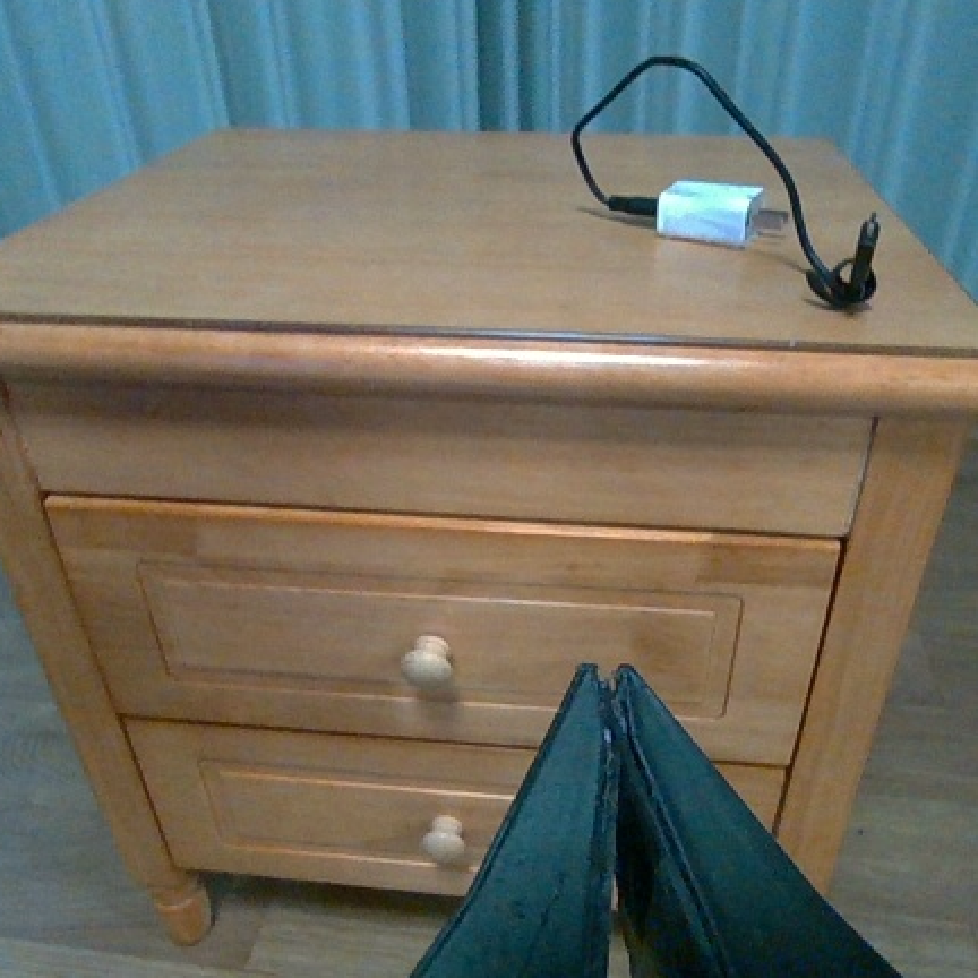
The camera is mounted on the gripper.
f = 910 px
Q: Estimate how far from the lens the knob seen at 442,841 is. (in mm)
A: 518 mm
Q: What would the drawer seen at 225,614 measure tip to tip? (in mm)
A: 369 mm
